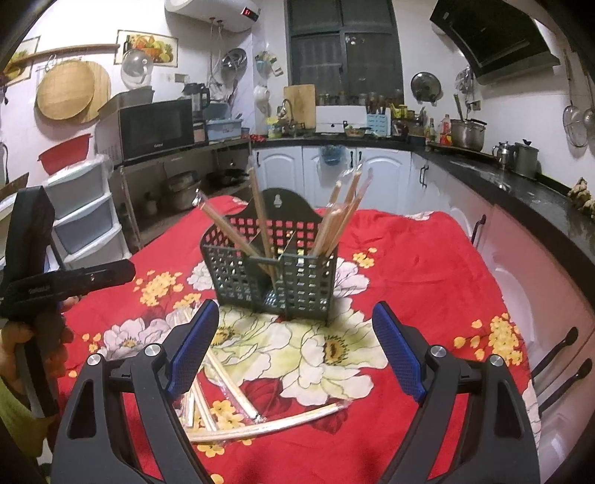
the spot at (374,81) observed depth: 1.69m.
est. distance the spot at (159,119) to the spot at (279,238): 0.97m.
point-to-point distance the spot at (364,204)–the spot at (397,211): 0.26m.
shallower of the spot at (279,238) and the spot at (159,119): The spot at (279,238).
